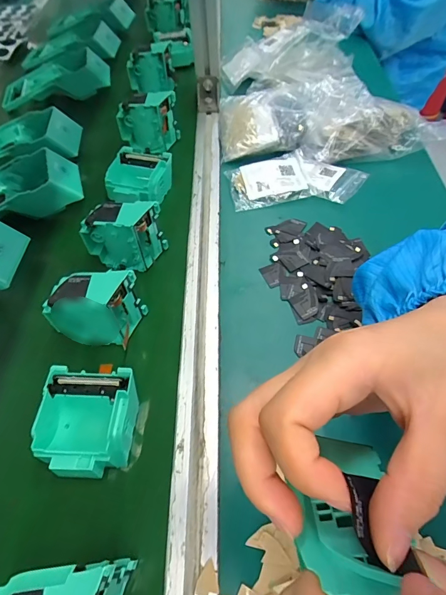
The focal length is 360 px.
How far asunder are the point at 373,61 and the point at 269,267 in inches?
26.21

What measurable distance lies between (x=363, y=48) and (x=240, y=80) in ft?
1.019

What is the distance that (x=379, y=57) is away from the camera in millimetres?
781

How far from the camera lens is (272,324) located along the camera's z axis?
36.8 centimetres

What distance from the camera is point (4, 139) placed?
1.773ft

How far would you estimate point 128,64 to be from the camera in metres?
0.582

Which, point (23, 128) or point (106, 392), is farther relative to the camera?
point (23, 128)

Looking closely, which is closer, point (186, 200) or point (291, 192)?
point (291, 192)

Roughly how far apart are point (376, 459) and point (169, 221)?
40.0cm

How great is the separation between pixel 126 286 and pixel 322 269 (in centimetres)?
21.5

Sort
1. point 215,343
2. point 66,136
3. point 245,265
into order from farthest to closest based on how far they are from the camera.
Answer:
1. point 66,136
2. point 245,265
3. point 215,343

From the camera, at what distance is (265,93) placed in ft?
1.836

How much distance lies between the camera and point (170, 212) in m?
0.495

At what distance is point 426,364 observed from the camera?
13.7 cm

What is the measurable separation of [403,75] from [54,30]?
31.78 inches

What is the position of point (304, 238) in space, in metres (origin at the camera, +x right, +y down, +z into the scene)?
(0.097, -0.070, 0.426)

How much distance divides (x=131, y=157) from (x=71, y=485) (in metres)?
0.396

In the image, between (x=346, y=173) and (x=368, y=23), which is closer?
(x=346, y=173)

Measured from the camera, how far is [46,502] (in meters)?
0.283

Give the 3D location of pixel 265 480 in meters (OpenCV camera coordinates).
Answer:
(0.016, 0.071, 0.139)

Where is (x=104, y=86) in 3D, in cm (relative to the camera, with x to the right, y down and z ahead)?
(-20.5, -36.6, 62.1)

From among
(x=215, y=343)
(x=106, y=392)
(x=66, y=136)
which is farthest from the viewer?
(x=66, y=136)

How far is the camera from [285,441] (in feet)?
0.416
